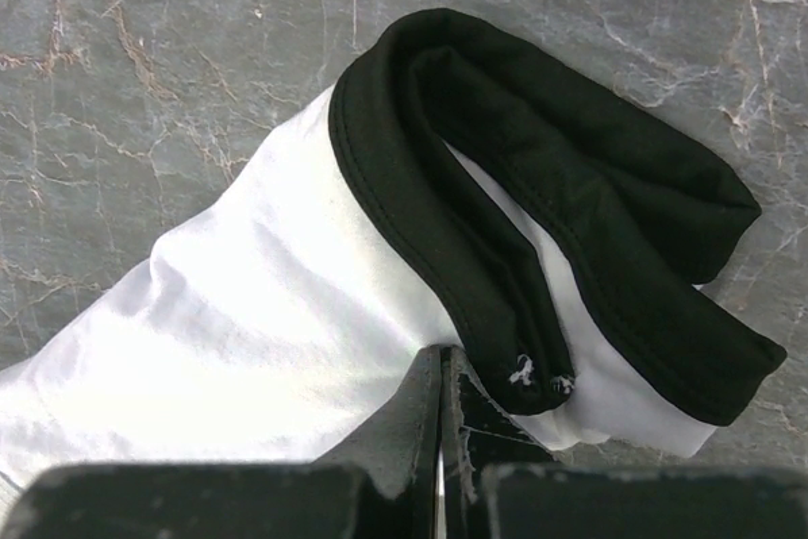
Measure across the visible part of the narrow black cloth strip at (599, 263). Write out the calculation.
True size: about 11.5 cm
Opposite edges: (424, 11), (710, 422)
Apparent size = sqrt((710 - 424)^2 + (422 - 11)^2) = 501 px
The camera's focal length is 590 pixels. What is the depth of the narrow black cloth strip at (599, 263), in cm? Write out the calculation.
Distance from the camera = focal length * true size / apparent size = 590 * 11.5 / 501 = 13.5 cm
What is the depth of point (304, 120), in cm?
14.2
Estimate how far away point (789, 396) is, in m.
0.138
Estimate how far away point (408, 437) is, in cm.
8.8
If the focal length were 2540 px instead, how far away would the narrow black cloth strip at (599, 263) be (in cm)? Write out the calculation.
Distance from the camera = focal length * true size / apparent size = 2540 * 11.5 / 501 = 58.3 cm
